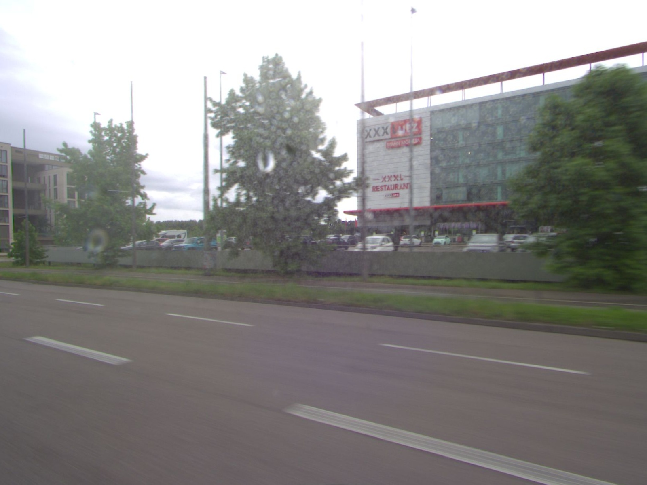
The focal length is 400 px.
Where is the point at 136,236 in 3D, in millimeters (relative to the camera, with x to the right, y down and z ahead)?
(-11721, -342, 25275)

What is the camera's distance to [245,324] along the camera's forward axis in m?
8.48

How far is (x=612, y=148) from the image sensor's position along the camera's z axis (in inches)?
407

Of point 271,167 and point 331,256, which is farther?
point 331,256

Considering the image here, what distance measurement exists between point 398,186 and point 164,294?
223 feet

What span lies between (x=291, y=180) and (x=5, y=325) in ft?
37.2

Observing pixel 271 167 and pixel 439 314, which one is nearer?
pixel 439 314

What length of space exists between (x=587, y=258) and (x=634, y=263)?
1.23 metres

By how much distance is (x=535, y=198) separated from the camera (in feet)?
41.7

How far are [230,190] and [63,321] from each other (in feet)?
33.2

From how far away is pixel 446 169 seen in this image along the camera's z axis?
7303cm

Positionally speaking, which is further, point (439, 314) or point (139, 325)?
point (439, 314)

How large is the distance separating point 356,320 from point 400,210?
2539 inches

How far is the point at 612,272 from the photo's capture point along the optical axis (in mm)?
11162

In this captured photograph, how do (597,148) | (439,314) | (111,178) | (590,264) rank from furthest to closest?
1. (111,178)
2. (597,148)
3. (590,264)
4. (439,314)

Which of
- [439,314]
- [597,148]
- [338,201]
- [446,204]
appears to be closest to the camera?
[439,314]

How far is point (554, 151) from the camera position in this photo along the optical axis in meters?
11.9

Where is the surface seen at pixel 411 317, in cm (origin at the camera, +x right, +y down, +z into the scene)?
(206, 170, 919)

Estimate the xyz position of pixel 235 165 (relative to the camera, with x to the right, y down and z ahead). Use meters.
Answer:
(-4.12, -3.50, 18.94)

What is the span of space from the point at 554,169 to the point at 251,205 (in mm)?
12206

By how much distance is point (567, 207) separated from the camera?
37.2 feet

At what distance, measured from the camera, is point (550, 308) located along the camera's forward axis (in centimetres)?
829

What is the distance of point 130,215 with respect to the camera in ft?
91.4
